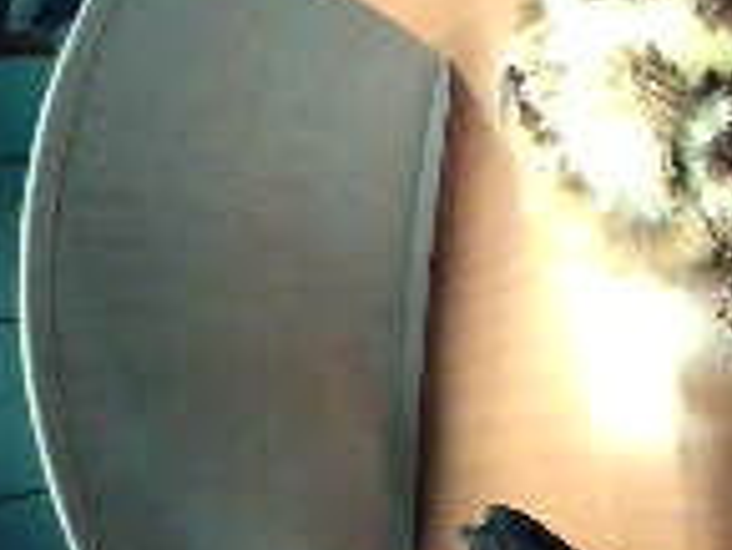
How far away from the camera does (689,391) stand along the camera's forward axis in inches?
3.69

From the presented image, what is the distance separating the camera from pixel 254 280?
133 mm

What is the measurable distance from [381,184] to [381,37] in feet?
0.213

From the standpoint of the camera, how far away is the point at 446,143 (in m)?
0.189

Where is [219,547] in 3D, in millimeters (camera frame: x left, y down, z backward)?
(62, 93, -119)

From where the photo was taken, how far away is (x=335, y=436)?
156 millimetres

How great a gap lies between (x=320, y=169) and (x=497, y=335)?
0.099m

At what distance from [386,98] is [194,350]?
0.122 meters

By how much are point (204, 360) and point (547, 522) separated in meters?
0.153

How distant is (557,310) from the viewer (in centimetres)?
13.7

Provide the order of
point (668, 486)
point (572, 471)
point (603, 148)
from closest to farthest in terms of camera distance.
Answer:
1. point (603, 148)
2. point (668, 486)
3. point (572, 471)

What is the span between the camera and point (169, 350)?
0.375ft

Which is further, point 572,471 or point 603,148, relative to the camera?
point 572,471

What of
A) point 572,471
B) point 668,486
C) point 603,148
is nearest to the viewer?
point 603,148

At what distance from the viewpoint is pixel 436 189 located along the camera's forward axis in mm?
187

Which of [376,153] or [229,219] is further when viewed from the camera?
[376,153]

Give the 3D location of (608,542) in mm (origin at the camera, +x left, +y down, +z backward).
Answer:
(-93, 110, -107)

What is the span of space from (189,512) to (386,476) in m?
0.097

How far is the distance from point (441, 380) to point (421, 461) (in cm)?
5.1

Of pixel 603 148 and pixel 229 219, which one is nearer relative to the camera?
pixel 603 148

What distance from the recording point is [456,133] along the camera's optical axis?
0.604 feet

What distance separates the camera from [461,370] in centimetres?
17.2

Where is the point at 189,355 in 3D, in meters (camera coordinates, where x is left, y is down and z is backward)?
(0.056, 0.022, -0.119)
